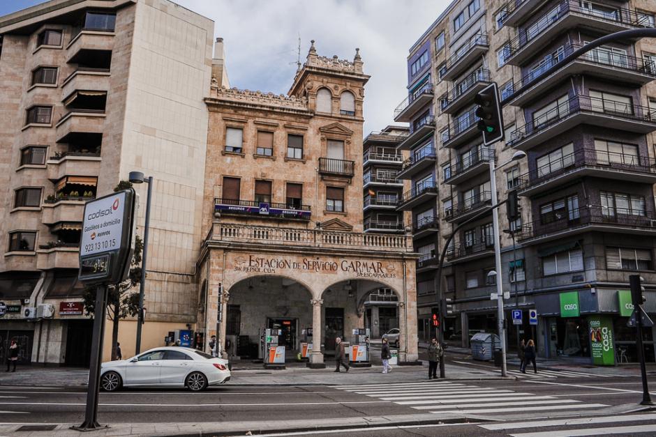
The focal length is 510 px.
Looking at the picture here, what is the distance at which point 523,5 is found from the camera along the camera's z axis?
35.8 meters

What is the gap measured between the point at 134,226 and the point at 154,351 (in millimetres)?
8958

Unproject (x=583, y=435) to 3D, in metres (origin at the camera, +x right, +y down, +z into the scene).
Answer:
(4.41, 3.74, 8.87)

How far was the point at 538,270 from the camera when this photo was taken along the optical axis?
114 feet

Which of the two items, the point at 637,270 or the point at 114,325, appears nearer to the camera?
the point at 114,325

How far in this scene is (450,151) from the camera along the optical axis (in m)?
46.5

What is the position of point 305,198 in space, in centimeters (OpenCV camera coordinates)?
(-149, -133, 3388)

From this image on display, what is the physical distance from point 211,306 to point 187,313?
7.14m

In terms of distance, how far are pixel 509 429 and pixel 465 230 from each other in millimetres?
35611

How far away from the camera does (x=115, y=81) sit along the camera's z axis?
32.3m

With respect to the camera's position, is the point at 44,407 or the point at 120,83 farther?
the point at 120,83

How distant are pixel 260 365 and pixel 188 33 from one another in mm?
22565

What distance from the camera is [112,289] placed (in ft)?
73.9

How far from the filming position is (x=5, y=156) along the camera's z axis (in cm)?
3534

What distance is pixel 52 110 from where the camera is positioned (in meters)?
35.0

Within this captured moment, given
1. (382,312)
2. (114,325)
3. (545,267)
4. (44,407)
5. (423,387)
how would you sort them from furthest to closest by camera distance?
1. (382,312)
2. (545,267)
3. (114,325)
4. (423,387)
5. (44,407)

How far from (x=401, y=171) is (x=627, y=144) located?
24705 mm

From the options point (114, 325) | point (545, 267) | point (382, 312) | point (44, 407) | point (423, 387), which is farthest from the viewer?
point (382, 312)

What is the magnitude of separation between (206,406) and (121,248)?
228 inches

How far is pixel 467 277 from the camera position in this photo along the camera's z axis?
1708 inches

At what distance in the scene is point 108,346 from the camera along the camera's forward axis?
2792 cm

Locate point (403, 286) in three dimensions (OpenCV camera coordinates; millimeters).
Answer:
(4078, 3718, 27969)

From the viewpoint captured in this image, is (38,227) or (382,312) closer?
(38,227)
